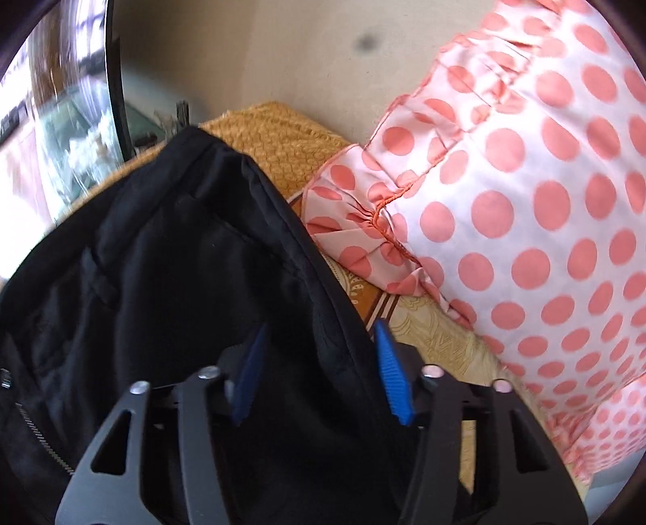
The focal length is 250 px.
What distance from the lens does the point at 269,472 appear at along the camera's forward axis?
0.301 ft

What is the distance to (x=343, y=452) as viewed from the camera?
10.4cm

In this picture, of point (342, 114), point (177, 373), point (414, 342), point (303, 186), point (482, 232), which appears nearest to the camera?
point (177, 373)

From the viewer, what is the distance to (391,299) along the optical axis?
17.6cm

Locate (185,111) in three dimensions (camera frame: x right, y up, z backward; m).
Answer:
(-0.266, 0.297, -0.361)

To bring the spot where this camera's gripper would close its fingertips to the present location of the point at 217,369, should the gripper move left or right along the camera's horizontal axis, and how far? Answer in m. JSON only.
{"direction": "left", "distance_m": 0.036}

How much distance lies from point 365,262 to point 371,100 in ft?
0.658

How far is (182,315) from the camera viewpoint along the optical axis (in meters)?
0.111

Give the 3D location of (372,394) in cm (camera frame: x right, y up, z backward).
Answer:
(2.2, -5.7, -9.6)

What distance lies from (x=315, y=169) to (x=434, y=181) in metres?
0.105

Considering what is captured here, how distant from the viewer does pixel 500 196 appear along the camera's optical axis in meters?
0.113

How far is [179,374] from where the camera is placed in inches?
3.89

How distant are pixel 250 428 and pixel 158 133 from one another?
0.552 meters

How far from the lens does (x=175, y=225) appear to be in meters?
0.125

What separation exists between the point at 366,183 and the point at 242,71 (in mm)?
299

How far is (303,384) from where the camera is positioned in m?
0.120

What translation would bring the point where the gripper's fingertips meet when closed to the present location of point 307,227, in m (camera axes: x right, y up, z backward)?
(-0.010, 0.061, -0.046)

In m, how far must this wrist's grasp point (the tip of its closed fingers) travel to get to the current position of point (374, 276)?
0.066

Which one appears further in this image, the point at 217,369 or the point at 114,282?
the point at 114,282

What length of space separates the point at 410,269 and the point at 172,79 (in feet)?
1.982

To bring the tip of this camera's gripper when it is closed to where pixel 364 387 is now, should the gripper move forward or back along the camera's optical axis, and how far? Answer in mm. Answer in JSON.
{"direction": "back", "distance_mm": 33}

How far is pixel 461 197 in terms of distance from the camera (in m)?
0.133

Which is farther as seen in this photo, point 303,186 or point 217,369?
point 303,186

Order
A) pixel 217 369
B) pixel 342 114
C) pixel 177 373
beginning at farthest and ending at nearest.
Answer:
1. pixel 342 114
2. pixel 177 373
3. pixel 217 369

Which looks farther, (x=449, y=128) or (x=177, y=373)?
(x=449, y=128)

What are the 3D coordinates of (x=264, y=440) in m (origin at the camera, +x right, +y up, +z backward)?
(-0.029, -0.089, -0.100)

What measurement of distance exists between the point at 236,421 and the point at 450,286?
16.2cm
